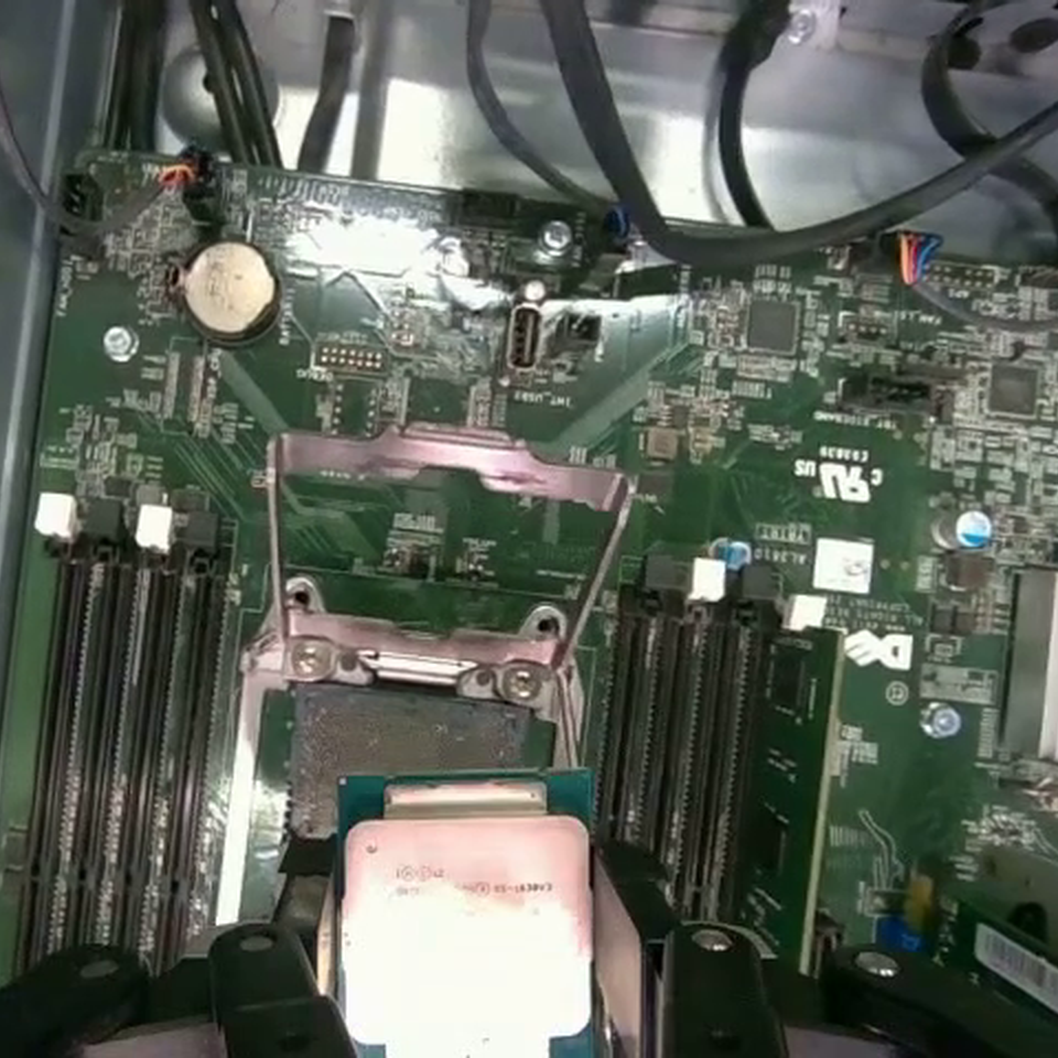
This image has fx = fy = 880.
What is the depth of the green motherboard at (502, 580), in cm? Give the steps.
True size: about 22.8 cm
Edge pixels: (20, 580), (1017, 580)
Apparent size = 1017 - 20 = 997 px
Depth = focal length * true size / apparent size = 880 * 22.8 / 997 = 20.1 cm
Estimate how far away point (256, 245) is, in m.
0.198
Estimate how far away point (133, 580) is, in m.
0.192
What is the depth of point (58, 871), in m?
0.194
